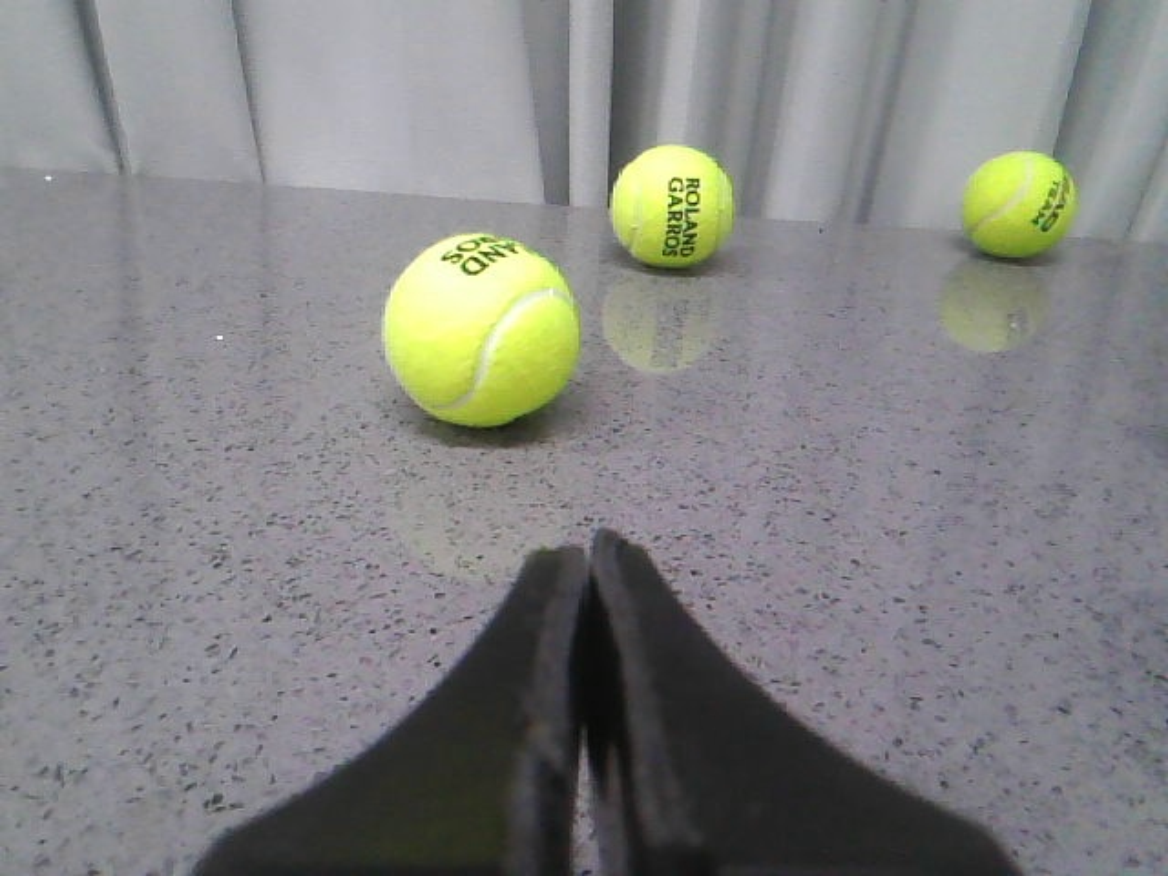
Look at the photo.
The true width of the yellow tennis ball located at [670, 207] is 67 mm.
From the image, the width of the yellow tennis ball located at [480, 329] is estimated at 65 mm.
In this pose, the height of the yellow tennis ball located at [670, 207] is 63 mm.
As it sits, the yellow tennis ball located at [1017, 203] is 60 mm tall.
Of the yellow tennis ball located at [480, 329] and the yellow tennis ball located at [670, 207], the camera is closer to the yellow tennis ball located at [480, 329].
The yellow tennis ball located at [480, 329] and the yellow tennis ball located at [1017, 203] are 397 mm apart.
